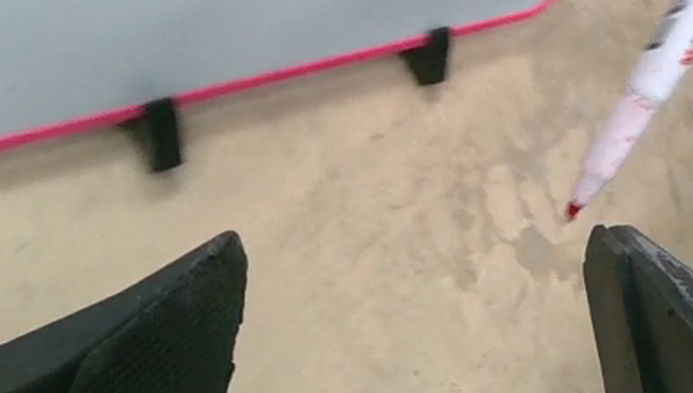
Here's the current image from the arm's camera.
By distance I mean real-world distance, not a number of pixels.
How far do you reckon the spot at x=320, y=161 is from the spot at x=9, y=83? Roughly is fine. roughly 5 in
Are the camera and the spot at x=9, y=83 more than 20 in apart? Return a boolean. False
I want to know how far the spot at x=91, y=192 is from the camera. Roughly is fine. The camera is 13 in from the spot at x=91, y=192.
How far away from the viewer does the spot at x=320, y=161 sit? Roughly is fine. 15 in.
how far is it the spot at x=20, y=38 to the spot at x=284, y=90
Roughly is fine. Around 5 in.
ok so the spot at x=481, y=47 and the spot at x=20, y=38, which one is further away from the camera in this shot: The spot at x=481, y=47 is deeper.
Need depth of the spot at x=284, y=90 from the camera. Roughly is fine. 15 in or so.
